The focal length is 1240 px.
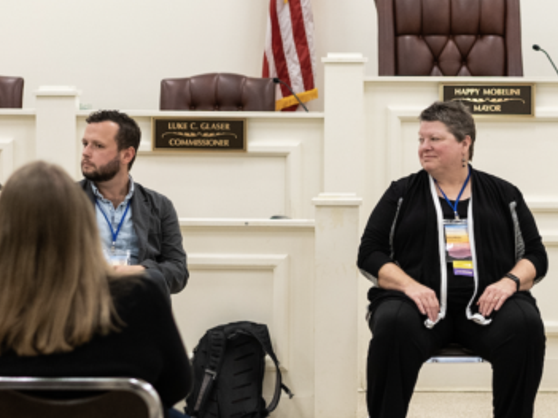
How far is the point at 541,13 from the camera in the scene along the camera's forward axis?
751 cm

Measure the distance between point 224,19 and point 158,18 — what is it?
407 millimetres

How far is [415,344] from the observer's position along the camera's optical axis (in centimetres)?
385

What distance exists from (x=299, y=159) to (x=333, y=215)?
3.57ft

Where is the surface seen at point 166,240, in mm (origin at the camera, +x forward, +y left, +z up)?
(3989, 348, -99)

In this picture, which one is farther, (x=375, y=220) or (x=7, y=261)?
(x=375, y=220)

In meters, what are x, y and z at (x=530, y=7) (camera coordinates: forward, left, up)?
(7.53, -1.55, 1.25)

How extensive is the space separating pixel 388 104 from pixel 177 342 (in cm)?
321

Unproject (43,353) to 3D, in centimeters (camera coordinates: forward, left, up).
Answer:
(218, 39, -24)

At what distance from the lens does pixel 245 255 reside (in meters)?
4.46

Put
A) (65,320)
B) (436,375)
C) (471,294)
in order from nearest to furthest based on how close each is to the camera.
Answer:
1. (65,320)
2. (471,294)
3. (436,375)

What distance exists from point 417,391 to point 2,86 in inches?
125

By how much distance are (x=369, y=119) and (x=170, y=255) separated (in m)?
1.61

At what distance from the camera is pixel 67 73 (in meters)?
7.83

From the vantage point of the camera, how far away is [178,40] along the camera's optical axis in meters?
7.77

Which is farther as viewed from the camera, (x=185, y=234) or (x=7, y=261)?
(x=185, y=234)

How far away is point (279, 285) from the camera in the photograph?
175 inches

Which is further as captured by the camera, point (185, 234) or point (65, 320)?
point (185, 234)

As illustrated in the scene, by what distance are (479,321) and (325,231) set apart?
754mm

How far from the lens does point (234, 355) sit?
4.30m

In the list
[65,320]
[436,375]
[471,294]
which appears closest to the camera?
[65,320]

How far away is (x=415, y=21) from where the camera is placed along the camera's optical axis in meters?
6.67

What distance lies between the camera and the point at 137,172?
18.1ft
